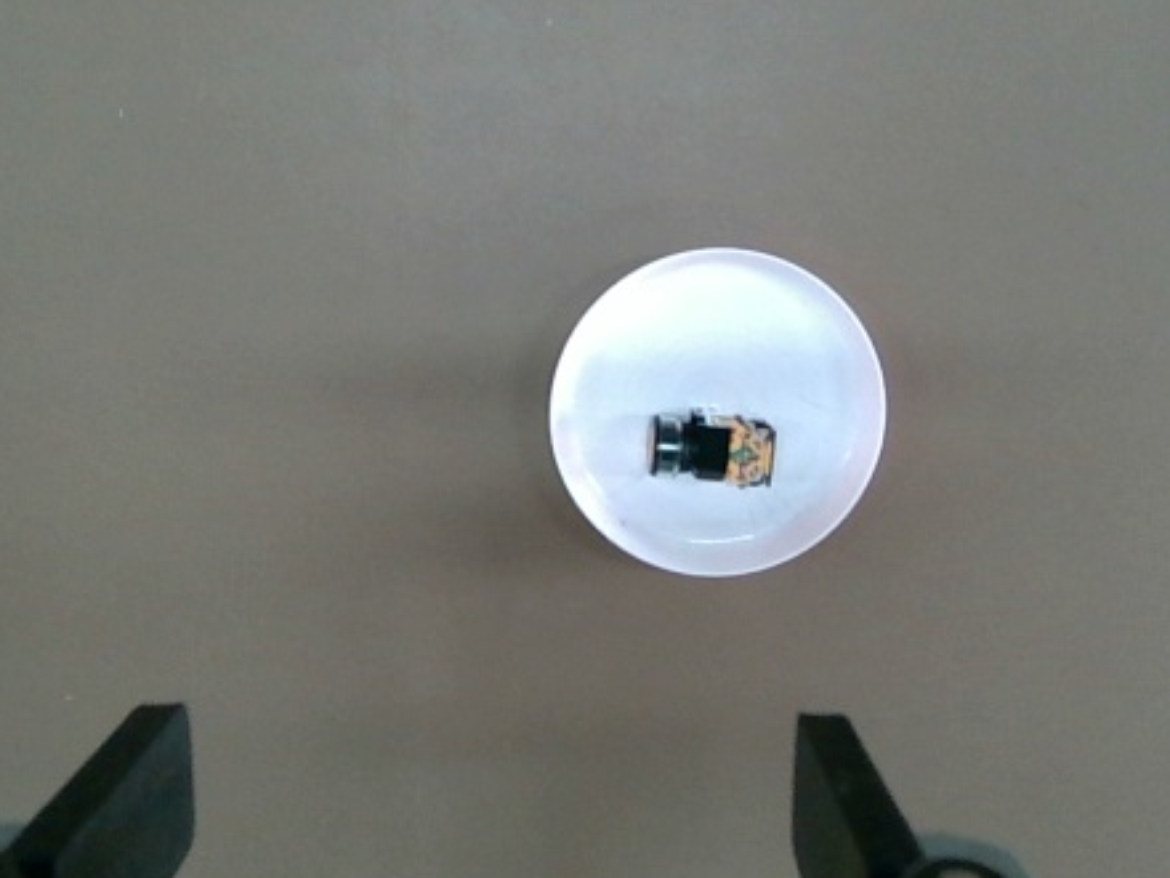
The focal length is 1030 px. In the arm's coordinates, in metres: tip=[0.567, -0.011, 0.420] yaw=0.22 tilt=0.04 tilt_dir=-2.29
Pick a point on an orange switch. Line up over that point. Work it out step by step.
Orange switch: pixel (713, 445)
Where the gripper would land: (565, 370)
Offset right in the picture ≈ 0.082 m
Offset up in the picture ≈ -0.044 m
Picture right, in the arm's axes = (cos(yaw), sin(yaw)) = (cos(0.22), sin(0.22)) = (0.976, 0.218)
Picture up, in the arm's axes = (-sin(yaw), cos(yaw)) = (-0.218, 0.976)
Move = offset right · picture right + offset up · picture up = 0.082 · (0.976, 0.218) + (-0.044) · (-0.218, 0.976) = (0.090, -0.025) m
Goal = tip + move = (0.567, -0.011) + (0.090, -0.025) = (0.657, -0.036) m
Length of the move = √(0.090² + (-0.025)²) = 0.093 m
Lined up before moving (within 0.02 m)? 0.093 ≥ 0.02, so no
